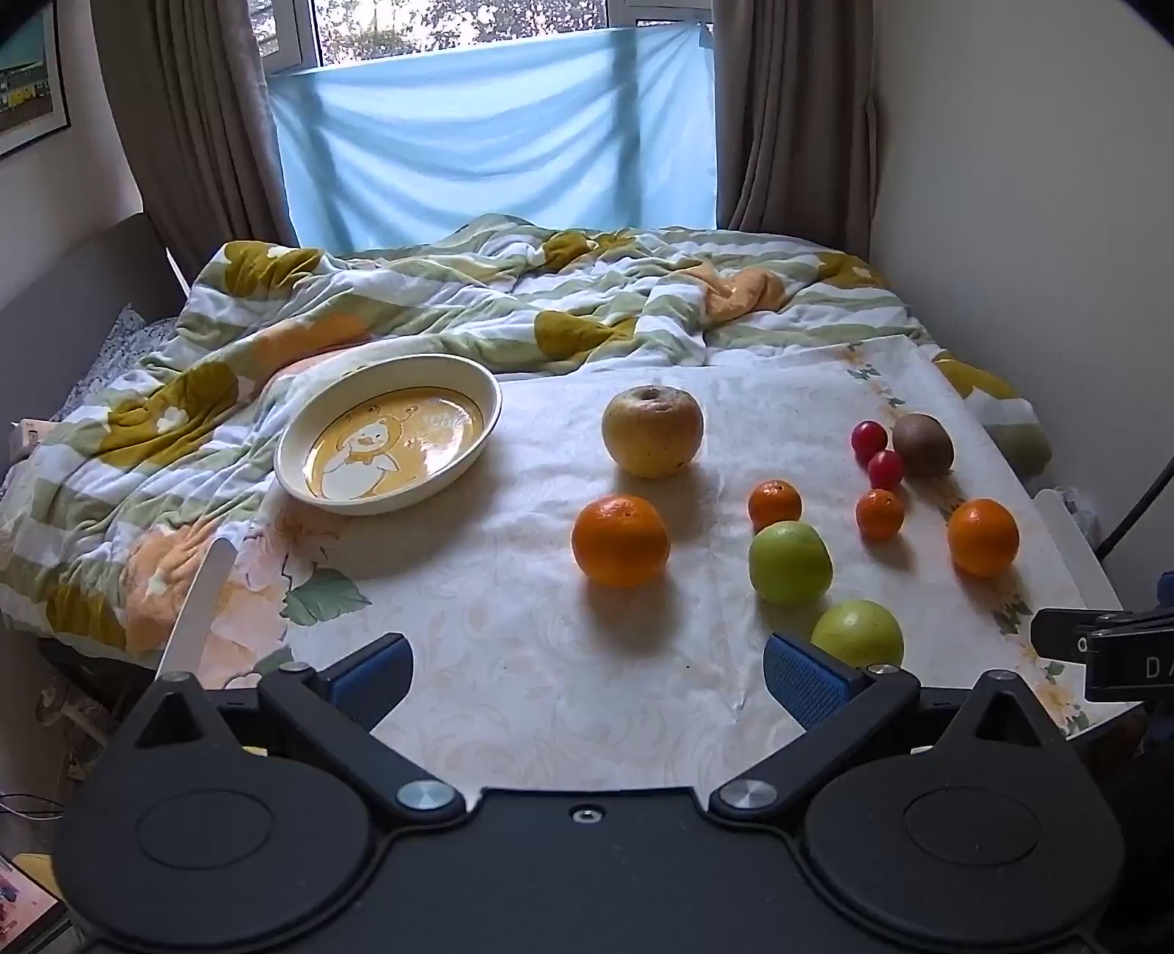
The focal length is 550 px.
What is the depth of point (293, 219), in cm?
130.4
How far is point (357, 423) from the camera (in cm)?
45.3
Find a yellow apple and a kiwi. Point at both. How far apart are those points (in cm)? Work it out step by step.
Yellow apple: pixel (654, 425), depth ≈ 35.1 cm
Kiwi: pixel (923, 442), depth ≈ 35.7 cm
Gap across the image ≈ 21.2 cm
Depth gap = 35.7 - 35.1 = 0.6 cm
Total distance = √(gap across the image² + depth gap²) = √(21.2² + 0.6²) = 21.2 cm
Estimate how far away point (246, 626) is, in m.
0.316
